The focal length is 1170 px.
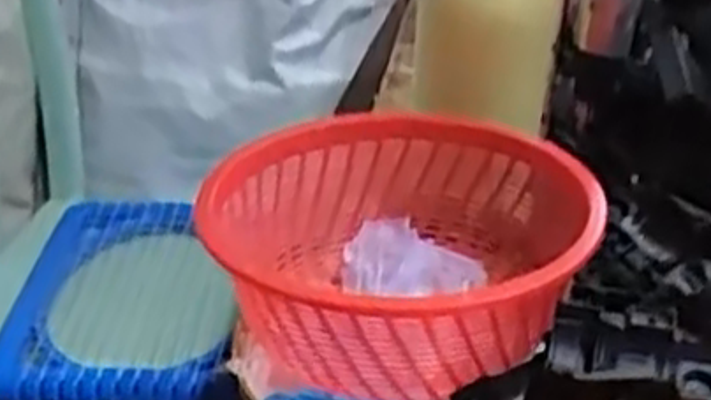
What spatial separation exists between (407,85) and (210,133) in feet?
1.40

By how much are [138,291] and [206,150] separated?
167 mm

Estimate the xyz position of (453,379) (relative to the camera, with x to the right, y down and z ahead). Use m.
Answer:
(0.043, 0.078, 0.508)

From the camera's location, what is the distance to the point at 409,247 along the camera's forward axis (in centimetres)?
61.4

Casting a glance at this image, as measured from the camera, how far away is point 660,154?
1.899 ft

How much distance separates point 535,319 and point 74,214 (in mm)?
821

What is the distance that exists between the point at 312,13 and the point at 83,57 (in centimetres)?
24.6

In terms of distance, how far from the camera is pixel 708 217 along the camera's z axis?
1.839 ft

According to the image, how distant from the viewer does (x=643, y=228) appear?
0.57 meters

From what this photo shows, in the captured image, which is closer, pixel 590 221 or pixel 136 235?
pixel 590 221

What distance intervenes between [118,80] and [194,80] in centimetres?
7.7

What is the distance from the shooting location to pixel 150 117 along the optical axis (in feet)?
4.20

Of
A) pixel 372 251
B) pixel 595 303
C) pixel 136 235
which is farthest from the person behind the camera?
pixel 136 235

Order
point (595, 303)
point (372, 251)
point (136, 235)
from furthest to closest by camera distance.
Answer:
point (136, 235)
point (372, 251)
point (595, 303)

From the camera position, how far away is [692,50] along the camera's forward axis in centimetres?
62.7

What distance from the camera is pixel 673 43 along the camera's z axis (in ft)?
1.99

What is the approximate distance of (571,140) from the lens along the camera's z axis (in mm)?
592

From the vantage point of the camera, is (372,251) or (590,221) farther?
(372,251)

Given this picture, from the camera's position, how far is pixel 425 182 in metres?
0.65

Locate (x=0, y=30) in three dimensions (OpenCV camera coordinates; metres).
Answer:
(-0.334, -0.159, 1.127)

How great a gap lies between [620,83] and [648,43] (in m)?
0.05

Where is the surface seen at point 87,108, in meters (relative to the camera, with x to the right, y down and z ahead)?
(-0.285, -0.097, 1.264)
